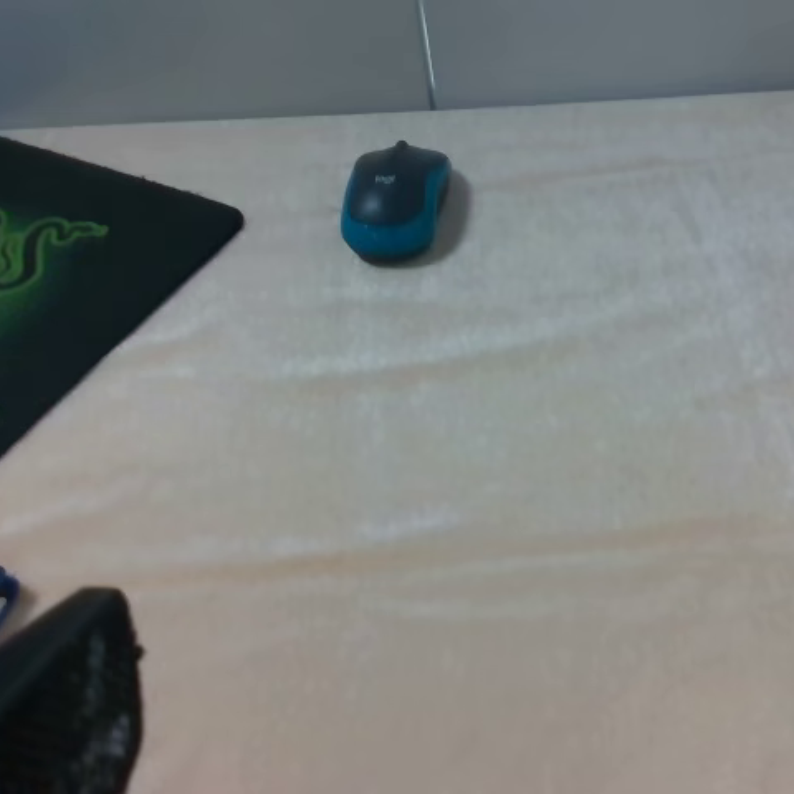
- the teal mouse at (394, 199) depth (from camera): 547 mm
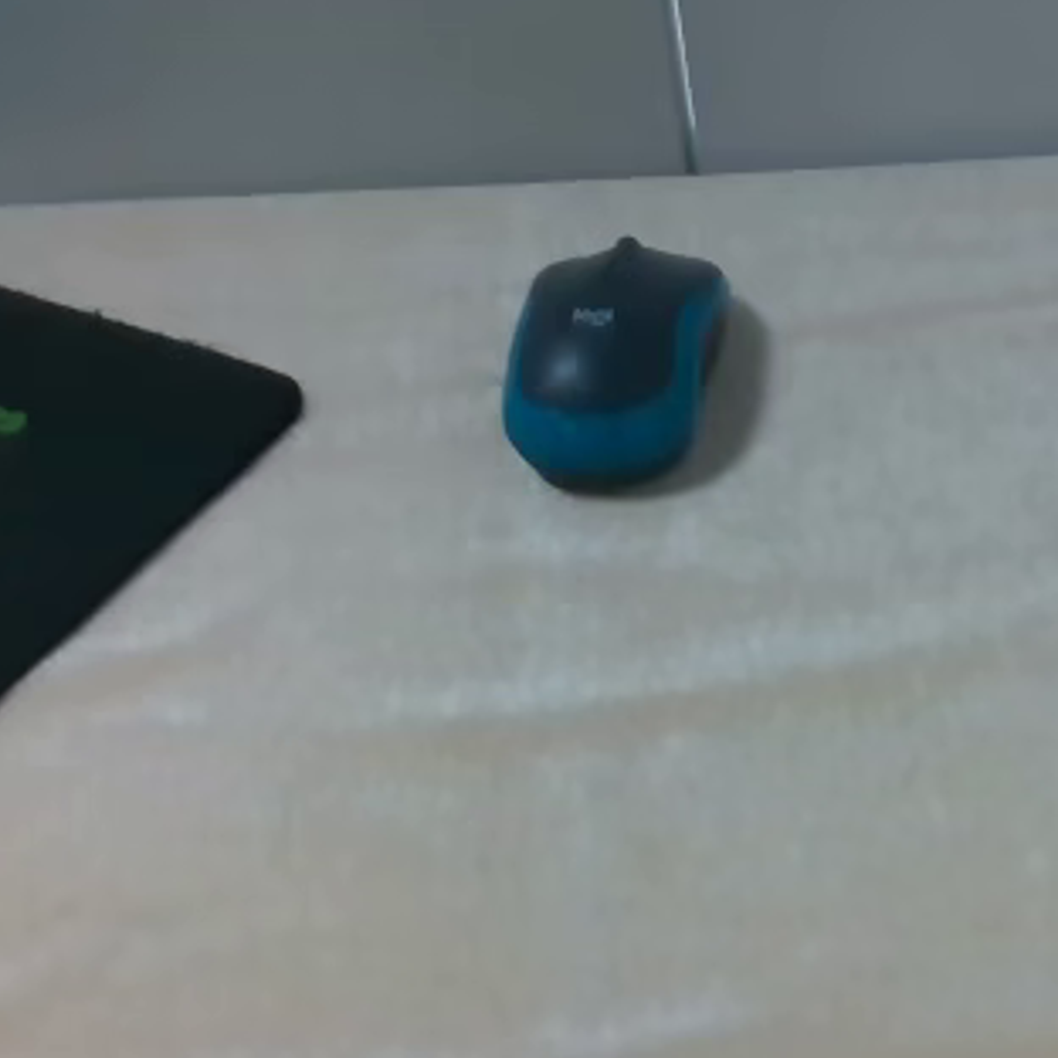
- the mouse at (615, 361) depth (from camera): 547 mm
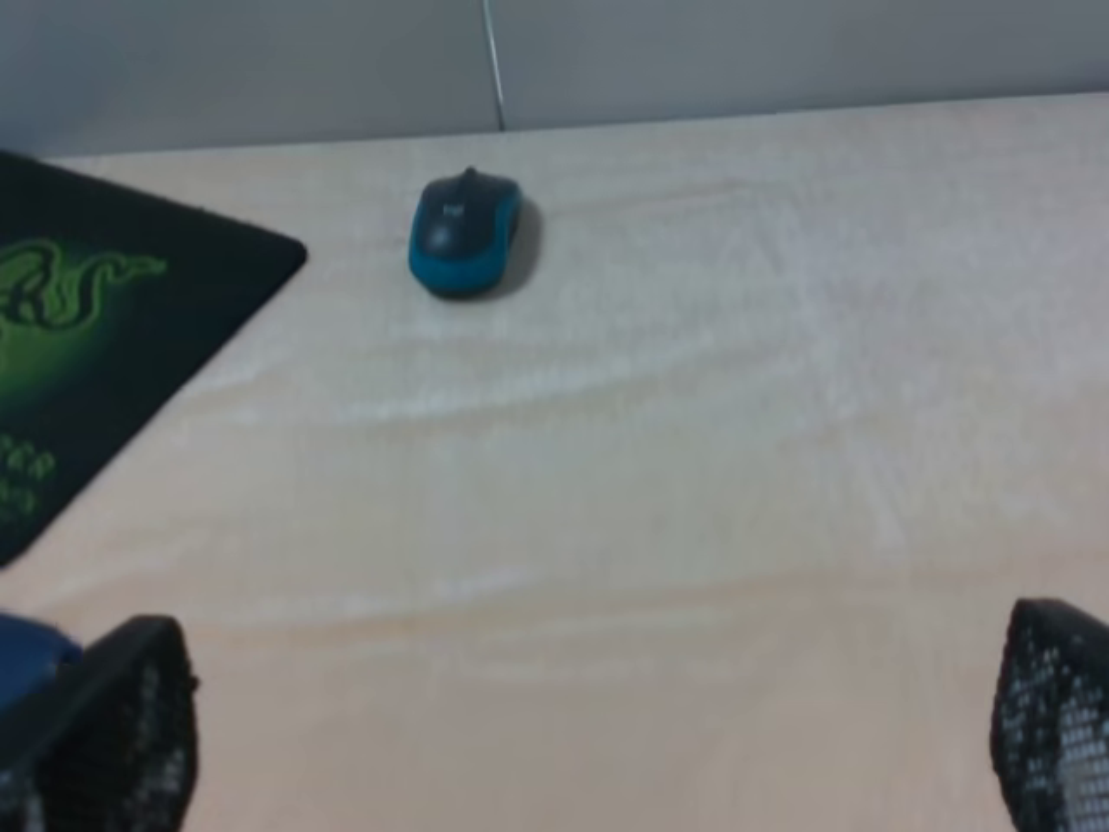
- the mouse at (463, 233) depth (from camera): 550 mm
